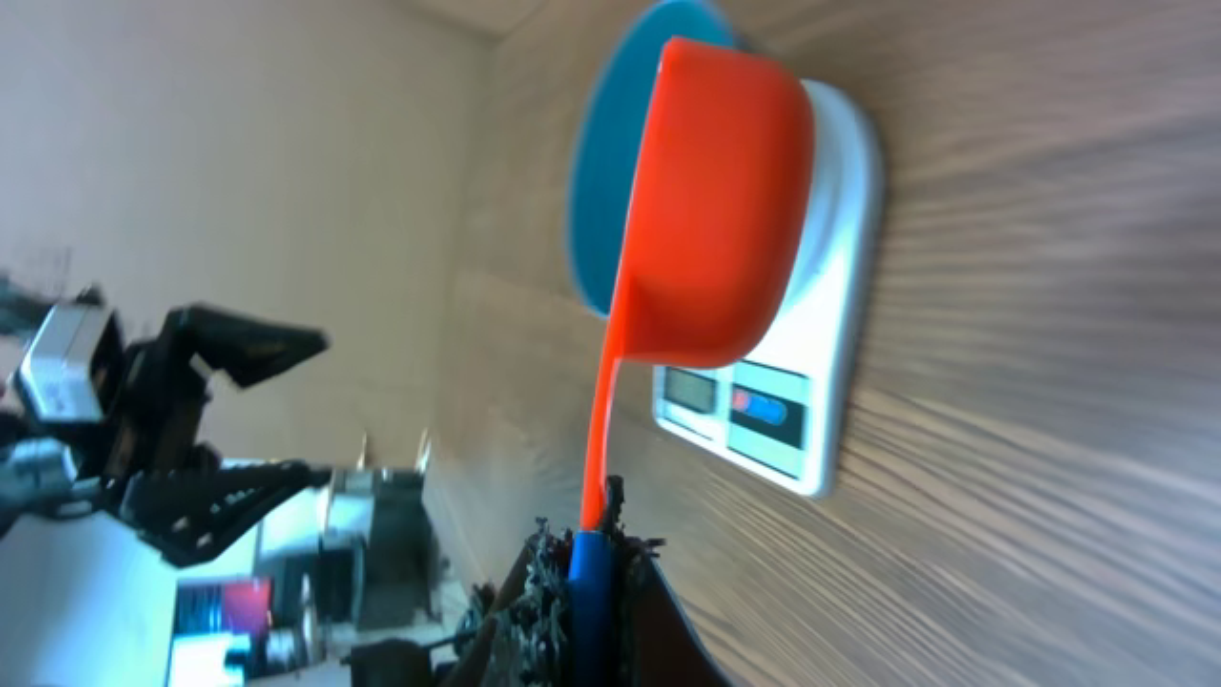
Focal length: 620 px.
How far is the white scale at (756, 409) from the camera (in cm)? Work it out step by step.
Physical size ~ 18.6 cm
Edge pixels: (726, 459), (879, 153)
Apparent size = sqrt((879 - 726)**2 + (459 - 153)**2) = 342 px
Depth = focal length * physical size / apparent size = 620 * 18.6 / 342 = 33.7 cm
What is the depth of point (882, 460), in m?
0.29
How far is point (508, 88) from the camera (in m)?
0.93
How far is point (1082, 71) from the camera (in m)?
0.23
